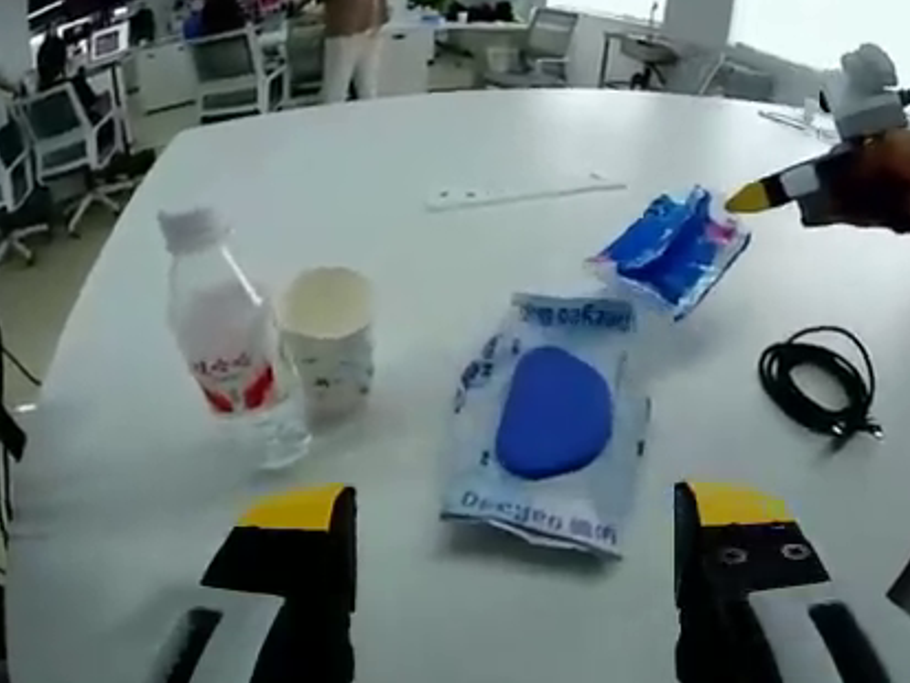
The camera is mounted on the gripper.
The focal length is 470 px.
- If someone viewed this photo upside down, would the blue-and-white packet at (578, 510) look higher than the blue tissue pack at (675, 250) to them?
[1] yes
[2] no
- 1
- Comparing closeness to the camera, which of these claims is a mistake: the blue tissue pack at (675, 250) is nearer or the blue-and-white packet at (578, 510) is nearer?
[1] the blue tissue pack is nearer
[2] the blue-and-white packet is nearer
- 1
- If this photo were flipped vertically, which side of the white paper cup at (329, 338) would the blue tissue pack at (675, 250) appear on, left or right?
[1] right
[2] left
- 1
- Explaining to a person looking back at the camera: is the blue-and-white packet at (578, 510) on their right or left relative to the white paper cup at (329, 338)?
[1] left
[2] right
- 1
